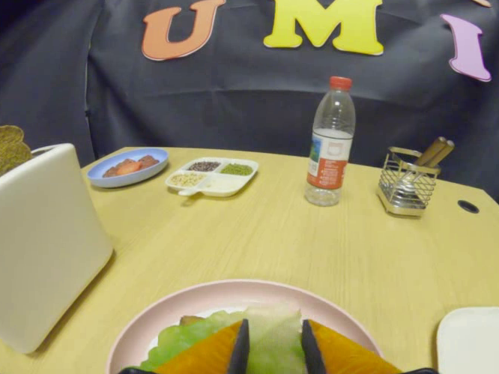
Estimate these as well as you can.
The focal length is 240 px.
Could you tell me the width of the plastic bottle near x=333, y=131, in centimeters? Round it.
about 6 cm
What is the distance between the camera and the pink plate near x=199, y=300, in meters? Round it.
about 0.20 m
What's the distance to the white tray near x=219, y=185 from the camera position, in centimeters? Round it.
about 42 cm
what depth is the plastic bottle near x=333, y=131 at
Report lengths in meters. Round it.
about 0.33 m
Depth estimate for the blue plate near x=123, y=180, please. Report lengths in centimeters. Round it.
about 40 cm
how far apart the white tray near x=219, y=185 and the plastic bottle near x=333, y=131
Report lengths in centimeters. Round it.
about 22 cm
